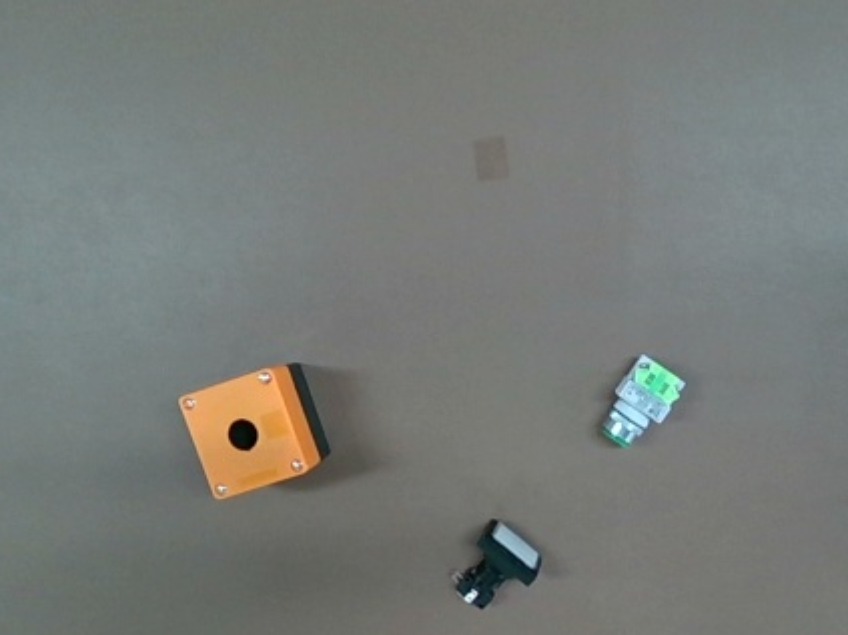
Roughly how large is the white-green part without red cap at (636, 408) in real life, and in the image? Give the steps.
Actual span ≈ 6.4 cm
Edge pixels: (615, 441), (664, 367)
Apparent span = √((664 - 615)² + (441 - 367)²) = 89 px
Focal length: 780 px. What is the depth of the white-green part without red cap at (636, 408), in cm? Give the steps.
Distance from the camera = focal length · actual span / apparent span = 780 · 6.4 / 89 = 56.1 cm
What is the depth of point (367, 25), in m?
0.56
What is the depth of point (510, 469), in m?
0.60
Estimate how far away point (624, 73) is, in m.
0.55
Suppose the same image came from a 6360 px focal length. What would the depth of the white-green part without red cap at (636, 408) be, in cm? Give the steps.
Distance from the camera = focal length · actual span / apparent span = 6360 · 6.4 / 89 = 457.3 cm
